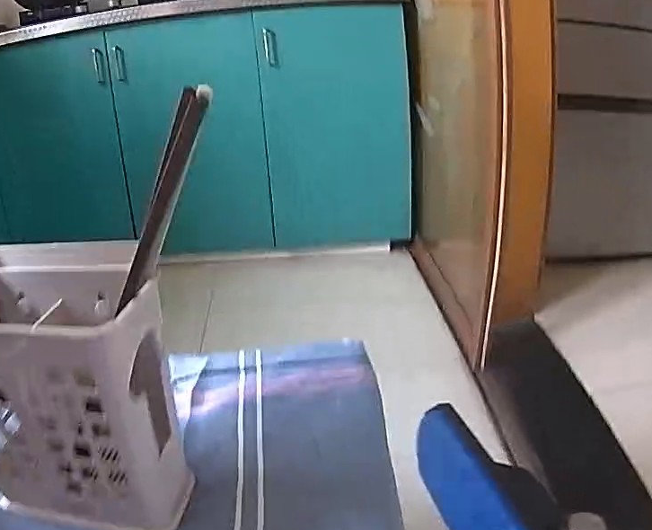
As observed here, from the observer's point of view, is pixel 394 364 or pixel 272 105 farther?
pixel 272 105

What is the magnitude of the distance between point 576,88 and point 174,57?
3.741ft

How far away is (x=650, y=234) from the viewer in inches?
64.17

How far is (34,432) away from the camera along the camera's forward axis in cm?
27.7

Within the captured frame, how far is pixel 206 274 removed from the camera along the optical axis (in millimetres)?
1641

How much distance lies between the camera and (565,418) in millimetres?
1024

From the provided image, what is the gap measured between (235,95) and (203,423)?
1262mm

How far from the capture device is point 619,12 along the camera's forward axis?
4.327ft

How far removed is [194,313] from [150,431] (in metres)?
1.17

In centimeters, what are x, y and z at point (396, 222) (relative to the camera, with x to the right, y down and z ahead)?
(22.3, -13.1, 172.5)

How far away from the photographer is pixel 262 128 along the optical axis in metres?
1.54

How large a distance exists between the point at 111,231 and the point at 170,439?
144.4 centimetres

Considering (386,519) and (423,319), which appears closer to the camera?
(386,519)

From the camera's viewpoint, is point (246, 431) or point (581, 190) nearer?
point (246, 431)

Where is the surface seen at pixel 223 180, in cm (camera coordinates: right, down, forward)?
(-29.9, -25.1, 160.1)

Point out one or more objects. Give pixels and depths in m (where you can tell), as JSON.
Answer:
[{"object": "chopsticks", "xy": [164, 207]}, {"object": "white basket", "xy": [79, 396], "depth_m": 0.259}]

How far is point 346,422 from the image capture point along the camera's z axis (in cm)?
38.5

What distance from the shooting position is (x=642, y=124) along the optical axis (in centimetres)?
146.2
